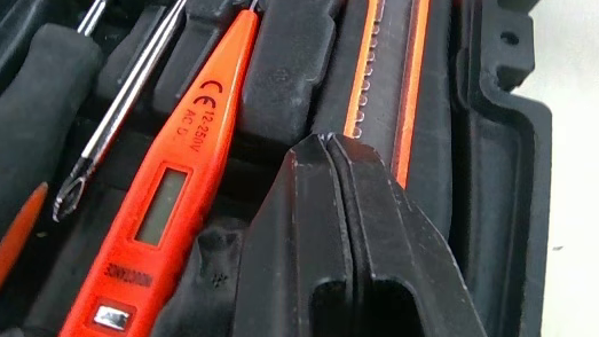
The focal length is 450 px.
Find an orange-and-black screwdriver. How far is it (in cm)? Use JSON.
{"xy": [134, 275], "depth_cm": 8.5}
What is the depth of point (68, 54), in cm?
11.0
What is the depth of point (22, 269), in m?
0.095
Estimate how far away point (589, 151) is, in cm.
11.9
